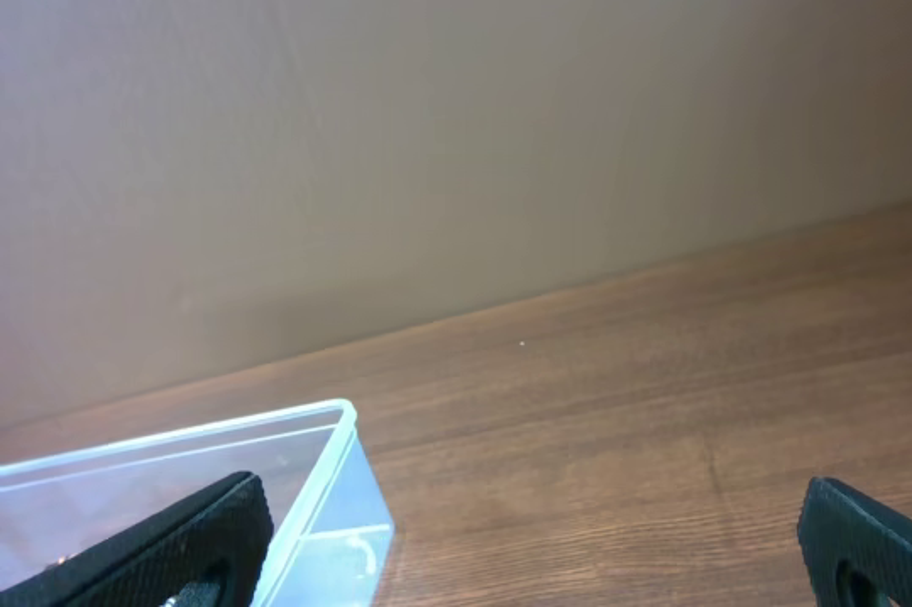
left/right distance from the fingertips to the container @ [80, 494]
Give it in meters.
0.306 to the left
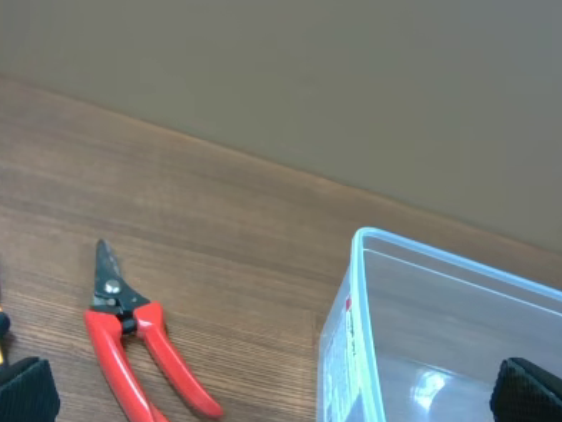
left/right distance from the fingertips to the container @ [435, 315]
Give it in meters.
0.118 to the right
